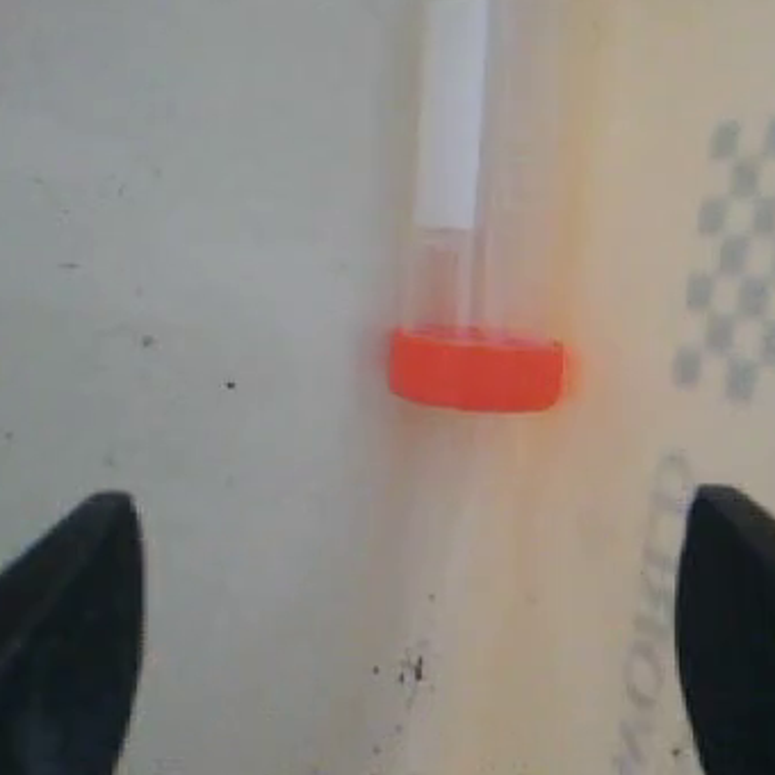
the capped tubes located at [452, 272] offset left or right of the gripper: 0.9 cm to the right
remaining stroke from fingertips to the capped tubes located at [452, 272]: 10.9 cm
